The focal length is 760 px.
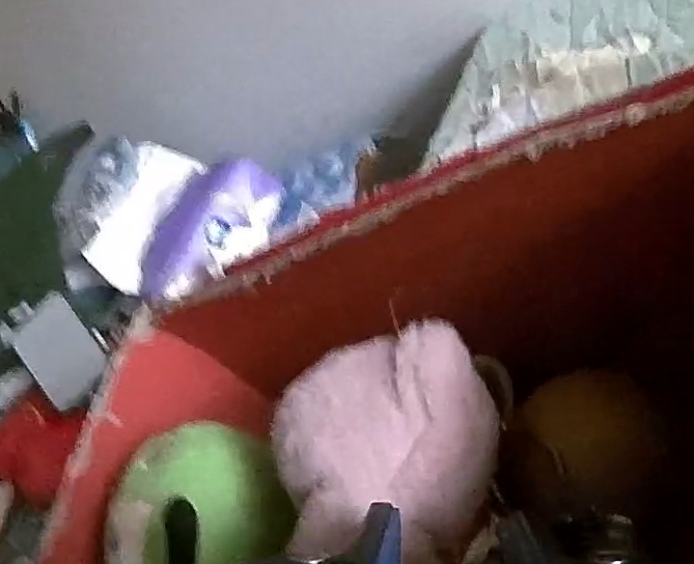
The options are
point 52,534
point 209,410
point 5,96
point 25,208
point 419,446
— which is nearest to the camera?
point 419,446

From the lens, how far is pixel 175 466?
0.232m

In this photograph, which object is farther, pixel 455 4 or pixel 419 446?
pixel 455 4

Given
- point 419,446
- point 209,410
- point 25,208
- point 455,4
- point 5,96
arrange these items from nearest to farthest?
point 419,446
point 209,410
point 455,4
point 25,208
point 5,96

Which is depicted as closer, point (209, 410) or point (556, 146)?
point (556, 146)

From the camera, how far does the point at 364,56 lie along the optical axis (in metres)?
0.685

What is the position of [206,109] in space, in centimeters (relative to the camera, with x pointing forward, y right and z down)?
(80.9, -15.3, -18.5)

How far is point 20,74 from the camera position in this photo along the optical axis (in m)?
0.862

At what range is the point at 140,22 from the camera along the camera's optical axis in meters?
0.738

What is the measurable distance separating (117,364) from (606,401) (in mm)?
188

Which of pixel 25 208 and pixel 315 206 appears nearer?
pixel 315 206

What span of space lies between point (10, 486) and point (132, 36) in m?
0.470

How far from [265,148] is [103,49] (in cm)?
21.3

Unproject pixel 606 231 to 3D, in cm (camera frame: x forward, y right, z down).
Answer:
(20.1, 7.0, -1.4)

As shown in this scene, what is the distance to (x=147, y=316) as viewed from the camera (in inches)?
12.32

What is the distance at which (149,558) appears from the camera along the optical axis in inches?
8.58

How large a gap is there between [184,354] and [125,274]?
33.7 centimetres

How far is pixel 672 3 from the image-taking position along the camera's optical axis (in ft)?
1.418

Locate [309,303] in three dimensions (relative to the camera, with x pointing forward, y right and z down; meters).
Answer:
(0.272, -0.013, 0.007)

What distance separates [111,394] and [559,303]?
6.85 inches

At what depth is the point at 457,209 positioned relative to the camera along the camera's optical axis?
0.696 ft

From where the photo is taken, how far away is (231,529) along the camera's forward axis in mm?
223

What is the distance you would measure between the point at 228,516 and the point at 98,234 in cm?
48.9
